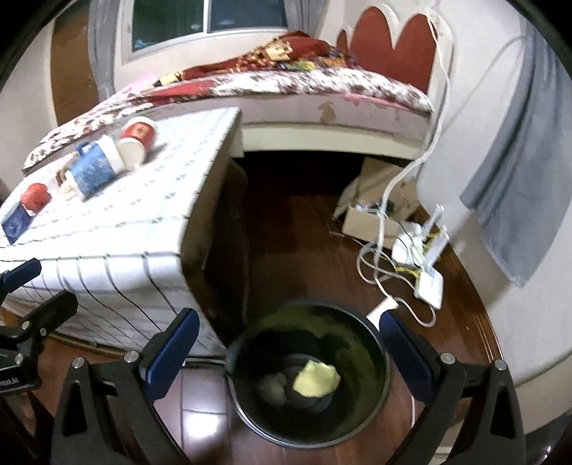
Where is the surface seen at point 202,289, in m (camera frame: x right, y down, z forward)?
(-0.080, 0.040, 0.191)

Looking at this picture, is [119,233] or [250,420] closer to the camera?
[119,233]

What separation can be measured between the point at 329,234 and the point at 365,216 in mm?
154

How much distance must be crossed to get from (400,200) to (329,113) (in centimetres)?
48.3

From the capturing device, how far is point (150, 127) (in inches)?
10.30

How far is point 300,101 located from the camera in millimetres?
566

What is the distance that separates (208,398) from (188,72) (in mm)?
1666

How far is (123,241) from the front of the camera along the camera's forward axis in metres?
0.152

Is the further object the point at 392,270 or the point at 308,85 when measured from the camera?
the point at 392,270

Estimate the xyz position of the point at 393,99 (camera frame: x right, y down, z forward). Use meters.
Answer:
(0.366, -0.511, 0.575)

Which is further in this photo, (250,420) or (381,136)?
(381,136)

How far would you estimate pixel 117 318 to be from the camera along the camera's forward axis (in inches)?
8.19

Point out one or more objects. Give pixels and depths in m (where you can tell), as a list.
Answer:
- grey curtain [518,179]
- yellow cloth [316,382]: 0.403 m
- clear plastic wad [272,389]
- cardboard box [372,218]: 0.705 m
- black trash bin [368,415]: 0.220 m

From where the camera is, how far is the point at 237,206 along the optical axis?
714 millimetres

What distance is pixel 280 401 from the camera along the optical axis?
38.4 centimetres

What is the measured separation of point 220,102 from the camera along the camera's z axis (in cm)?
53.1

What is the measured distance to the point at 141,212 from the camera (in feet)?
0.588

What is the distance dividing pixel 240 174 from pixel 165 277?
547 mm
